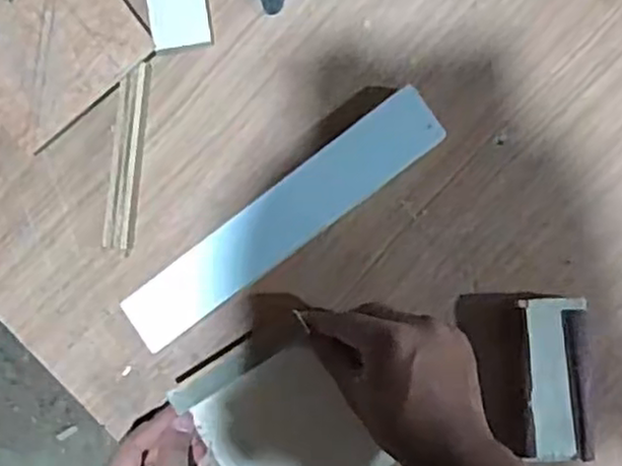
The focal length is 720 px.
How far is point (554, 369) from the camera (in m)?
0.47
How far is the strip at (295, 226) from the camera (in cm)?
51.4
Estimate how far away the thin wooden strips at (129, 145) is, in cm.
53.0
